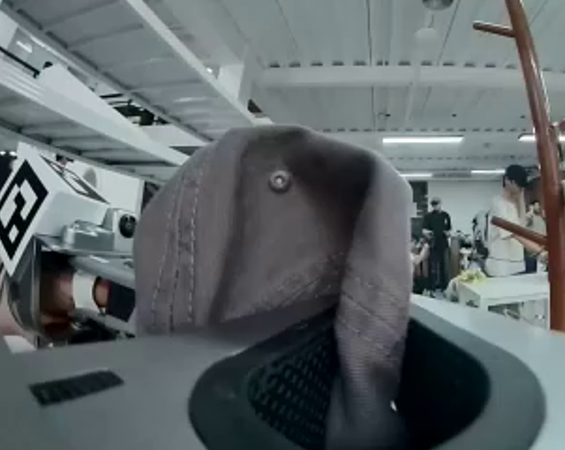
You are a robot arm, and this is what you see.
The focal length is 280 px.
Which object, the surface at (308, 72) or the rack pole, has more distance to the camera?

The surface at (308, 72) is more distant.

